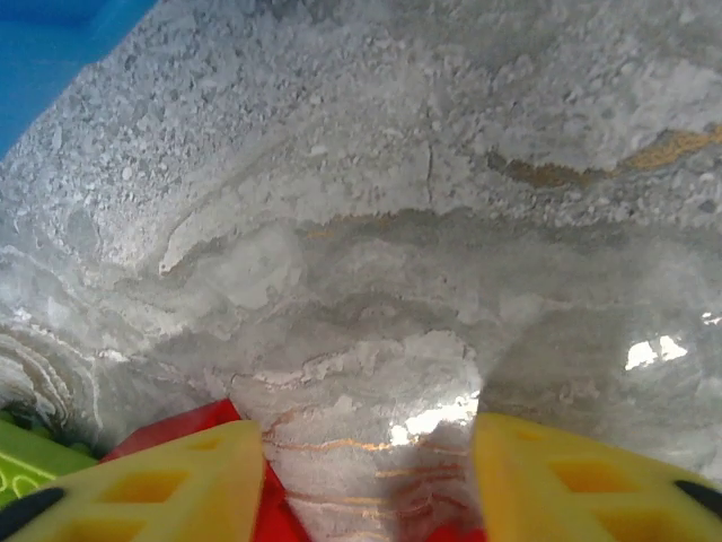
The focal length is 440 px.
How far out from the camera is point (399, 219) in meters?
0.09

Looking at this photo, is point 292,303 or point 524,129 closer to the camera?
point 524,129

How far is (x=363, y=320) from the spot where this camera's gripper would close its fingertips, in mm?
25

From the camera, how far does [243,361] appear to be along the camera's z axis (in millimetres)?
110

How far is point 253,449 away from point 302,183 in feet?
0.18

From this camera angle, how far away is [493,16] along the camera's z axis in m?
0.07

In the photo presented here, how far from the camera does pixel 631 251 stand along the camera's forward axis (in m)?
0.08

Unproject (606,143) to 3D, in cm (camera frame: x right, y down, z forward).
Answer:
(4.0, -2.1, 7.2)

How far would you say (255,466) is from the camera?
8.8 cm

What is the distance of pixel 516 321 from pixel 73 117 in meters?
0.11

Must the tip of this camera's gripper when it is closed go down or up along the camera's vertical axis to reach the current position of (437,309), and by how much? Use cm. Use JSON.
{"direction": "up", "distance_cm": 2.8}

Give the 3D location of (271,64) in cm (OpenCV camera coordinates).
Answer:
(-1.8, -4.0, 8.4)

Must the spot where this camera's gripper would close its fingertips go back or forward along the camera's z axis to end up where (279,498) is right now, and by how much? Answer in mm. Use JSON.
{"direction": "forward", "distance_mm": 26}

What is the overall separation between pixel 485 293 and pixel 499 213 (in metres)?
0.02

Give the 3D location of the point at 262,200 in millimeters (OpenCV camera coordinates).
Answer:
(-21, -15, 94)

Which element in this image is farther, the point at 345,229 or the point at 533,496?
the point at 345,229

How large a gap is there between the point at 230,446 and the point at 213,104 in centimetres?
6.7

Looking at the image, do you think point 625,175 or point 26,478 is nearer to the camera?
point 625,175

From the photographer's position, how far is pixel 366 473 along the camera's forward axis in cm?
11.0

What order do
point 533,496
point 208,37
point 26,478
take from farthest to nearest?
1. point 26,478
2. point 208,37
3. point 533,496

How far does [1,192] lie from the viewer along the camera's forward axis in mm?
116

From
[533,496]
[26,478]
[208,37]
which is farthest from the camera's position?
[26,478]

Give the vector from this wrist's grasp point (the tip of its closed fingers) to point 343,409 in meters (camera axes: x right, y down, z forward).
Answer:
(-0.006, -0.002, 0.012)

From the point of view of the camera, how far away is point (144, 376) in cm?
12.2

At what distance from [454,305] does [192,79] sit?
0.07 meters

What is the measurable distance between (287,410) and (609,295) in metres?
0.08

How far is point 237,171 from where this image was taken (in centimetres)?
9.4
